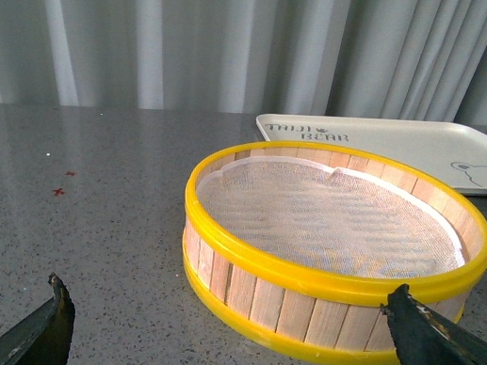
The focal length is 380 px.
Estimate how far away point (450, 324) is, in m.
0.08
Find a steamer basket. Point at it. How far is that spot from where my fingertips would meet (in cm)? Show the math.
Where the fingertips would meet: at (226, 304), depth ≈ 10.2 cm
Steamer basket: at (312, 314), depth ≈ 21.5 cm
Forward = object depth − fingertip depth = 21.5 − 10.2 = 11.3 cm
Right of the fingertips ≈ 5.9 cm
Down from the fingertips ≈ 3.0 cm
Distance = √(forward² + right² + down²) = √(11.3² + 5.9² + 3.0²) = 13.1 cm
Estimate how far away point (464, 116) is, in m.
0.74
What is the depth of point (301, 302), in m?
0.21
